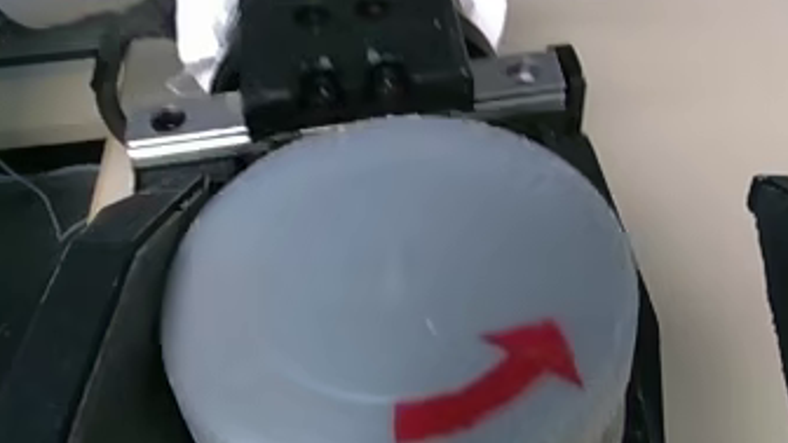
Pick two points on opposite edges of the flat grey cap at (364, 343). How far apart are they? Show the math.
True size ≈ 5.1 cm
Endpoints: (165, 317), (630, 378)
Size in pixels = √((630 - 165)² + (378 - 317)²) = 469 px
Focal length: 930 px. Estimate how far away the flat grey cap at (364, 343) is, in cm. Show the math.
Depth = focal length · true size / size in pixels = 930 · 5.1 / 469 = 10.1 cm
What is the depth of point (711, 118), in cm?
37.5
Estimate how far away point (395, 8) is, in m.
0.173
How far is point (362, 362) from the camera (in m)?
0.098
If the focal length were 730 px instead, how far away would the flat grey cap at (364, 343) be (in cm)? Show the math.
Depth = focal length · true size / size in pixels = 730 · 5.1 / 469 = 7.9 cm
